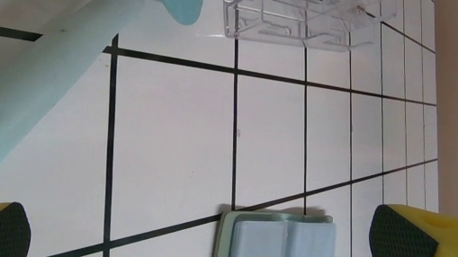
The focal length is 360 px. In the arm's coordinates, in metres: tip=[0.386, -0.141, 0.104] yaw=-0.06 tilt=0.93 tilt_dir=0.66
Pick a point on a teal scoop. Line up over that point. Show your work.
Teal scoop: pixel (42, 80)
Spot straight below the gripper: (48, 180)
Gap right in the picture ≈ -0.016 m
Gap up in the picture ≈ 0.042 m
Picture right, in the arm's axes = (cos(yaw), sin(yaw)) = (cos(-0.06), sin(-0.06)) = (0.998, -0.060)
Picture up, in the arm's axes = (-sin(yaw), cos(yaw)) = (0.060, 0.998)
Move = gap right × picture right + gap up × picture up = -0.016 × (0.998, -0.060) + 0.042 × (0.060, 0.998) = (-0.013, 0.043) m
New position = tip + move = (0.386, -0.141) + (-0.013, 0.043) = (0.373, -0.098) m
Length of the move = √((-0.013)² + 0.043²) = 0.045 m
Lined up before the move (within 0.02 m)? 0.045 ≥ 0.02, so no
